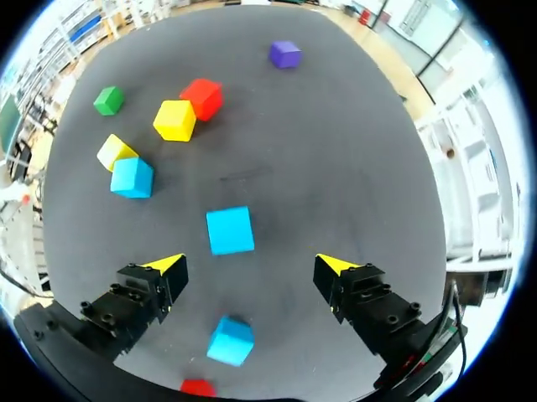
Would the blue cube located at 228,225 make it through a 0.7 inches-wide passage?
no
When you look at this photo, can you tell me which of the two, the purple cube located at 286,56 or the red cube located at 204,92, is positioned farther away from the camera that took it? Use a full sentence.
Between the purple cube located at 286,56 and the red cube located at 204,92, the object deeper in the scene is the purple cube.
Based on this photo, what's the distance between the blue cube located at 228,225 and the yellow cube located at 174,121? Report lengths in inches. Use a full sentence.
The vector from the blue cube located at 228,225 to the yellow cube located at 174,121 has a length of 4.0 inches.
